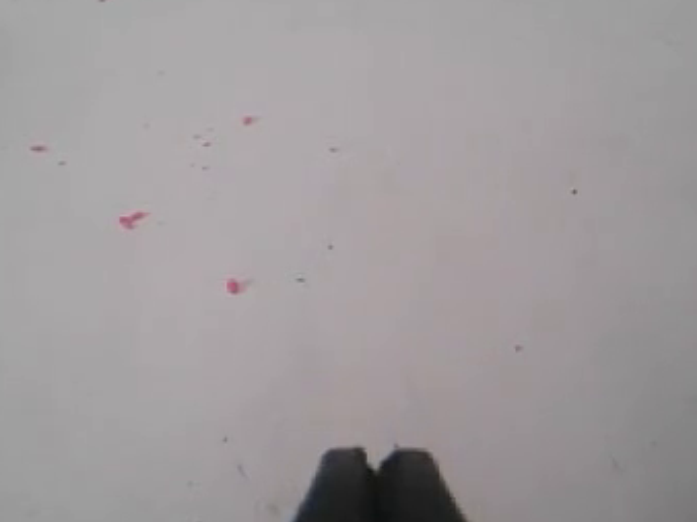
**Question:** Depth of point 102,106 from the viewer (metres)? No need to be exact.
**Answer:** 0.43 m

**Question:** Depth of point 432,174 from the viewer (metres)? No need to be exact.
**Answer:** 0.35 m

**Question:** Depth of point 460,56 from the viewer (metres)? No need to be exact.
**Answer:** 0.39 m

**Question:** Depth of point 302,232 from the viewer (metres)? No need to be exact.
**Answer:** 0.35 m

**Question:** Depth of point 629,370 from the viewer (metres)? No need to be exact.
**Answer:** 0.27 m

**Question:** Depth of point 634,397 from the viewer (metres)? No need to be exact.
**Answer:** 0.27 m

